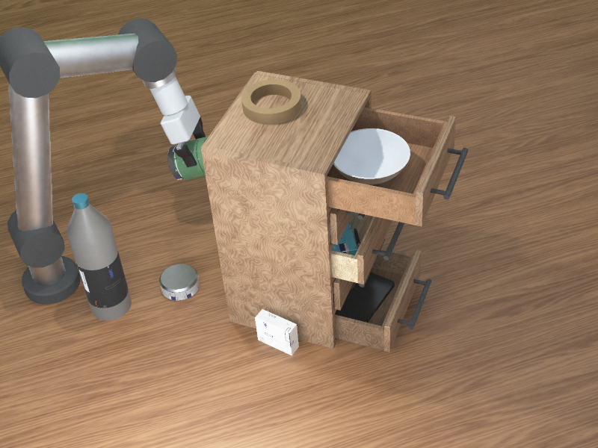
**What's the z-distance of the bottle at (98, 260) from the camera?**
6.2 feet

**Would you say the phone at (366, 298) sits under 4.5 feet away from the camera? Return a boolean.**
false

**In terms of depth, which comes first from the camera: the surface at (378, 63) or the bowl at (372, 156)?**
the bowl at (372, 156)

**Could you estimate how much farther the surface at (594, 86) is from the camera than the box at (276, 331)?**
2.1 feet

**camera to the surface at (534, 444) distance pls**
5.6 feet

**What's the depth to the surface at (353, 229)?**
6.2 feet

